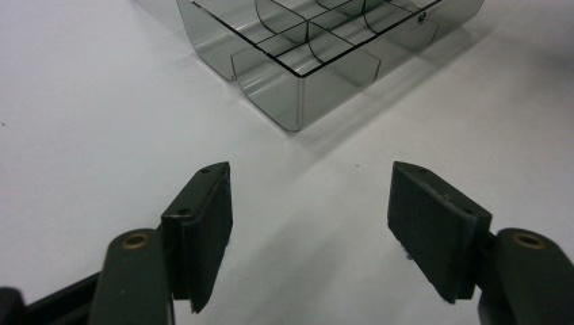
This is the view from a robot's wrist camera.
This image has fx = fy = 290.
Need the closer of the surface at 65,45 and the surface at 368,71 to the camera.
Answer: The surface at 368,71
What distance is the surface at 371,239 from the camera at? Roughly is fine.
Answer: Approximately 130 mm
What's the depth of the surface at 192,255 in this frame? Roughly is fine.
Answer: Approximately 64 mm
